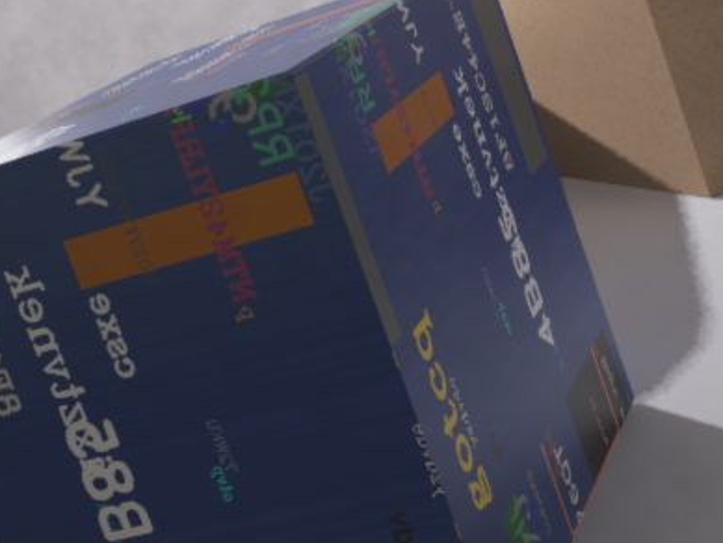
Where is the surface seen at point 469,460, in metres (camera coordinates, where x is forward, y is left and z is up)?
(0.272, -0.016, -0.028)

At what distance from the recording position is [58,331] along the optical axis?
271 millimetres

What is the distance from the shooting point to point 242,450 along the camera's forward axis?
0.877 ft

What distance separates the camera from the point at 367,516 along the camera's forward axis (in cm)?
26.4

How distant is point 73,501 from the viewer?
11.00 inches

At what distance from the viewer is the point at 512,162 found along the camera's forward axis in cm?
32.9

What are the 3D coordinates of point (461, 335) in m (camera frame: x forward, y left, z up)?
(0.282, -0.016, -0.010)

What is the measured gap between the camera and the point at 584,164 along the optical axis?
58.1cm

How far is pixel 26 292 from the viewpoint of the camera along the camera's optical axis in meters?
0.27

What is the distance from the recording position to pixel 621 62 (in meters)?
0.52

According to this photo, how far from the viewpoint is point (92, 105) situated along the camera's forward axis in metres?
0.32
